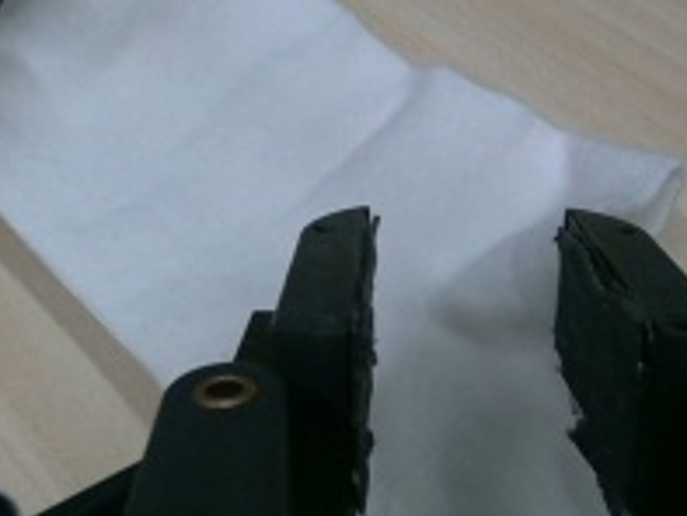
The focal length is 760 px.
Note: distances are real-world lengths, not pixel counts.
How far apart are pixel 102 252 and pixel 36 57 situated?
0.168 feet

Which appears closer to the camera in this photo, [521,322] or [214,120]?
[521,322]

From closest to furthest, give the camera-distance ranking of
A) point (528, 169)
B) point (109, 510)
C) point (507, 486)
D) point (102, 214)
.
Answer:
point (109, 510) < point (507, 486) < point (528, 169) < point (102, 214)

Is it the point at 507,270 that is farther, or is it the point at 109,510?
the point at 507,270

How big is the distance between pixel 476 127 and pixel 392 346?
0.050m

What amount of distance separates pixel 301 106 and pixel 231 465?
0.106 meters

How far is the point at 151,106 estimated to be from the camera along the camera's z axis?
0.523 feet

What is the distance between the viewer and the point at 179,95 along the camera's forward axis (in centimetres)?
16.0

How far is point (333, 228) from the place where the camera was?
0.092 m

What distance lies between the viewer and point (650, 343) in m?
0.070

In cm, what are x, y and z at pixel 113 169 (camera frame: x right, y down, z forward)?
(-4.5, -1.8, 15.4)

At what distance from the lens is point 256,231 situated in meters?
0.136

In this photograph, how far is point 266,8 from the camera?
16.6cm

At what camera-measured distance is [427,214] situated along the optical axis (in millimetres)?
125

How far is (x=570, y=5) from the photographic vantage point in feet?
0.551

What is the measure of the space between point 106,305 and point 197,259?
0.82 inches

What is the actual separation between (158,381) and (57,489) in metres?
0.023

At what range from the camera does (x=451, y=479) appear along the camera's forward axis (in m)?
0.096

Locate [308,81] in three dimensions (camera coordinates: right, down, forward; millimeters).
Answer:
(-7, -37, 158)

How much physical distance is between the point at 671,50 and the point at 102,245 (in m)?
0.126

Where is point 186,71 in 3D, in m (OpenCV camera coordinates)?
(-0.033, -0.040, 0.162)

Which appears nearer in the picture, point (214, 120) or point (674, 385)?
point (674, 385)

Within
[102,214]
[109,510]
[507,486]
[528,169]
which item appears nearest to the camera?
[109,510]
